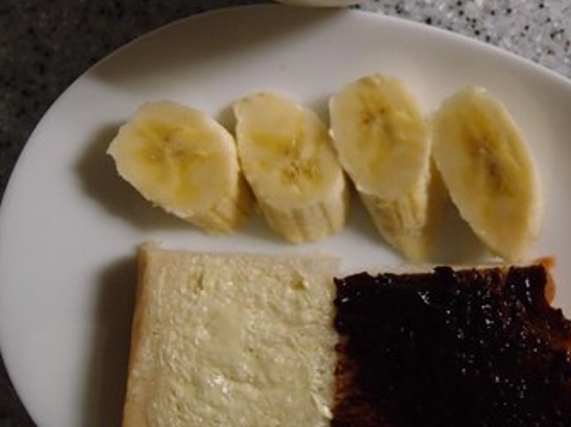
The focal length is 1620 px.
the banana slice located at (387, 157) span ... 4.8 centimeters
